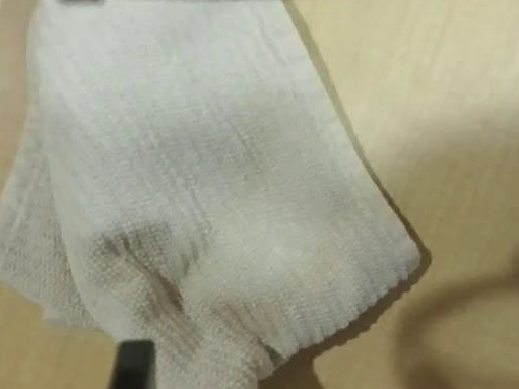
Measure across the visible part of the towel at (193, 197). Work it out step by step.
True span ~ 17.4 cm
Edges: (30, 27), (328, 338)
Span in the image = sqrt((328 - 30)**2 + (338 - 27)**2) = 431 px
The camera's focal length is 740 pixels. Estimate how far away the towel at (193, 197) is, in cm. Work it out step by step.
Depth = focal length * true span / span in the image = 740 * 17.4 / 431 = 29.9 cm
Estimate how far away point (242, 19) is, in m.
0.304
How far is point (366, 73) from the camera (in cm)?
33.4
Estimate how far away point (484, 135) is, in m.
0.341
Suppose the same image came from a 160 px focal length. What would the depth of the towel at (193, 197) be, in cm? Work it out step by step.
Depth = focal length * true span / span in the image = 160 * 17.4 / 431 = 6.5 cm
